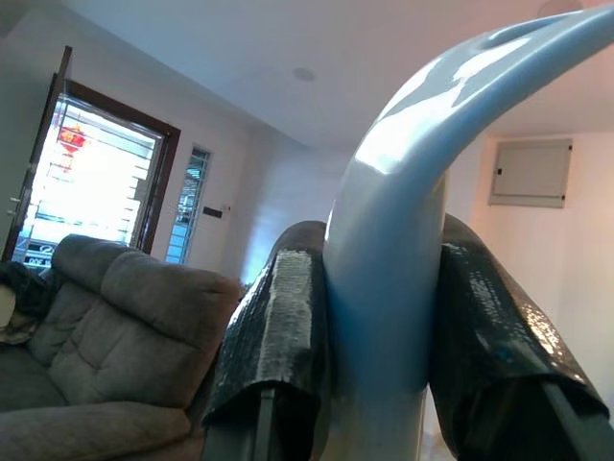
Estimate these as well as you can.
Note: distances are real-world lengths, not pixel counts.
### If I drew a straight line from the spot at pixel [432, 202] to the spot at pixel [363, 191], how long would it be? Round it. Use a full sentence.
The Euclidean distance from the spot at pixel [432, 202] to the spot at pixel [363, 191] measures 1 centimetre.

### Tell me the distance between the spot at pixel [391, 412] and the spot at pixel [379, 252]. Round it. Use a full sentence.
distance from the spot at pixel [391, 412] to the spot at pixel [379, 252] is roughly 3 centimetres

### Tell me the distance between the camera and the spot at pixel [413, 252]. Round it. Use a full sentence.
In camera coordinates, the spot at pixel [413, 252] has a depth of 6 centimetres.

